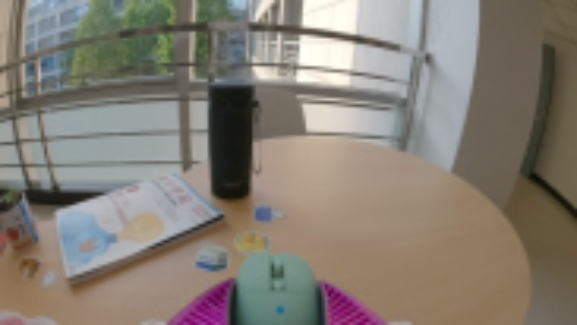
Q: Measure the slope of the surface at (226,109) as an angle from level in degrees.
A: 84
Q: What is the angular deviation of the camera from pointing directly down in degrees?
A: 66
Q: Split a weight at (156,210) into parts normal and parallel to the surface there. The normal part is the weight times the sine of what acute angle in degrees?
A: 89
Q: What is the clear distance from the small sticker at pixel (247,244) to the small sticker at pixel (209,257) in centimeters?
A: 2
